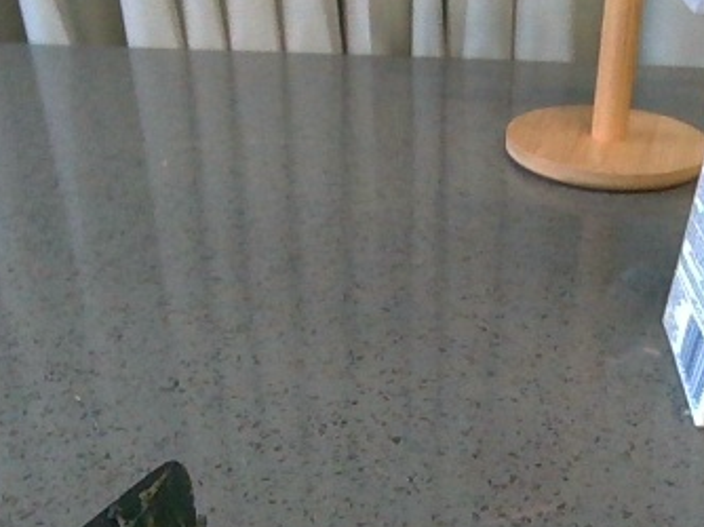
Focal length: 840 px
**Question:** Would you say point 110,9 or point 624,209 is farther from the camera?
**Answer:** point 110,9

**Question:** From the camera's viewpoint, is point 424,235 closer in than point 445,3?
**Answer:** Yes.

**Question:** More than 60 cm between the camera and point 551,437?
**Answer:** No.

**Question:** How far is point 110,9 away from point 551,437, in cm? Just the number.
**Answer:** 63.4

**Question:** What's the depth of point 456,334 in this frame, in cm? Just the number.
**Answer:** 33.8

